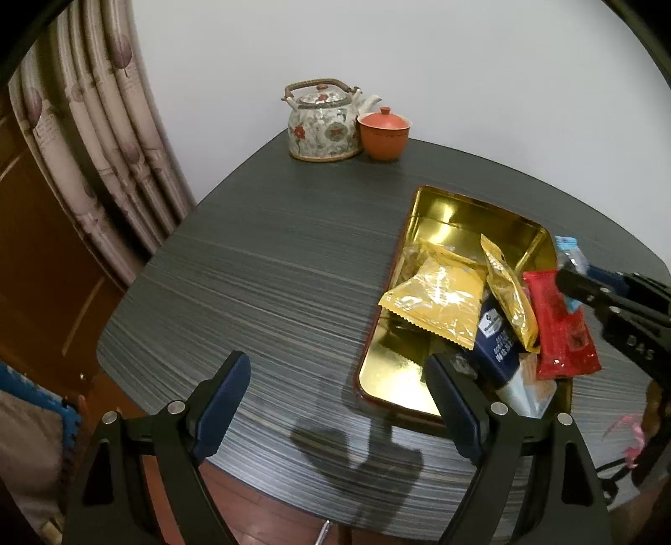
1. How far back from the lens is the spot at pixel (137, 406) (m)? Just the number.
0.174
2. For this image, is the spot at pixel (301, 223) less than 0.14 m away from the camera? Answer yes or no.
No.
